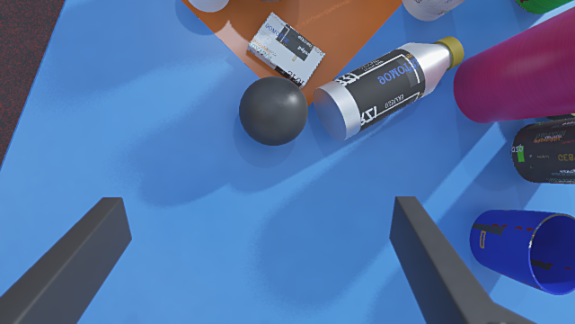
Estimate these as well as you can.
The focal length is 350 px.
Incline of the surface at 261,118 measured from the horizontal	37°
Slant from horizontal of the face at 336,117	90°
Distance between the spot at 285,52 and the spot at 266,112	7.9 cm
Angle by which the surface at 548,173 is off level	90°
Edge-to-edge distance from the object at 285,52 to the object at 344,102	1.1 cm
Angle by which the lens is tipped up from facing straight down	14°
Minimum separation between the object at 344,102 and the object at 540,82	1.7 cm
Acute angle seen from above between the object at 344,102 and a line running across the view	28°
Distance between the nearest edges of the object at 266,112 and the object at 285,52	1.5 cm
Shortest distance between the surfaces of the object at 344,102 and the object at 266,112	1.6 cm
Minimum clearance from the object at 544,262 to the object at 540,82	8.6 cm
